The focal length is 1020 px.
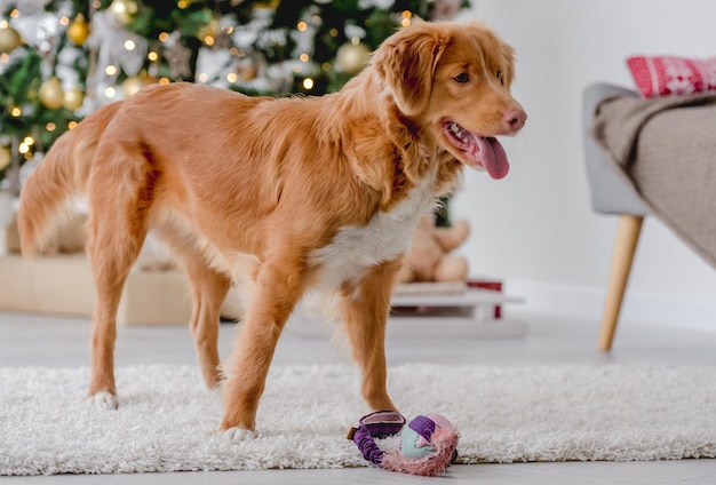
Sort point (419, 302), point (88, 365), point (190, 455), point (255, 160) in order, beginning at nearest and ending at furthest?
point (190, 455)
point (255, 160)
point (88, 365)
point (419, 302)

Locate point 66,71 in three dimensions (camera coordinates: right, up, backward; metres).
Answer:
(-1.43, 0.84, -4.99)

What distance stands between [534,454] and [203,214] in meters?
0.89

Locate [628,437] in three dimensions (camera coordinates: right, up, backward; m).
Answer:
(0.52, -0.38, -1.96)

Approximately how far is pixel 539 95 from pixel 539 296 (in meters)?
1.04

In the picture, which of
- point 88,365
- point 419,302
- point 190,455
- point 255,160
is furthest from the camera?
point 419,302

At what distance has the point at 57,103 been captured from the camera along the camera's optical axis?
4.33 meters

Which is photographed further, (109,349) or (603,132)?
(603,132)

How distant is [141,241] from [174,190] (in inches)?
6.6

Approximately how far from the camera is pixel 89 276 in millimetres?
4262

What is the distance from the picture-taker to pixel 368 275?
216 cm

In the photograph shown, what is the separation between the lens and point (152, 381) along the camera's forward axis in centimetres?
258

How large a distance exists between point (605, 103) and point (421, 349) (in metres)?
1.03

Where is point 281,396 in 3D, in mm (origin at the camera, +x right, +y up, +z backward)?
(-181, -366, -2420)

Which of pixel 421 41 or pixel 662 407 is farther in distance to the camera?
pixel 662 407

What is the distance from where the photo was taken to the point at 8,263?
4.46 m

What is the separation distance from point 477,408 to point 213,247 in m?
0.71

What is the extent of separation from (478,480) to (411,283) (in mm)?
2497

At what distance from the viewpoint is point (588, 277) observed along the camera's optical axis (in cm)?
489

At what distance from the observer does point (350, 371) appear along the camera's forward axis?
2783 millimetres

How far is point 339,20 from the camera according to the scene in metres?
4.44

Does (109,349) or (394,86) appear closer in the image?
(394,86)

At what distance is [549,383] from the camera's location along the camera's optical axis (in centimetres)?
264
